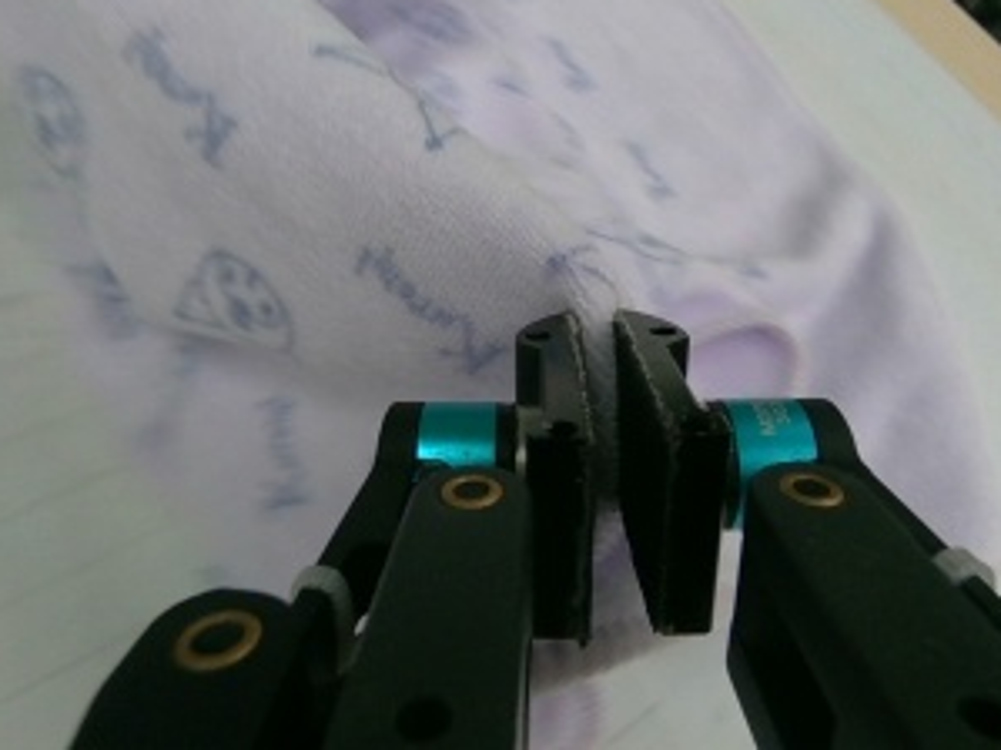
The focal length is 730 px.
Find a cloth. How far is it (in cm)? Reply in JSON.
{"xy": [396, 148], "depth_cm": 13.0}
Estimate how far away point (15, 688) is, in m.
0.156
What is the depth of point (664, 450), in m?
0.082
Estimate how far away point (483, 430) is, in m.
0.086
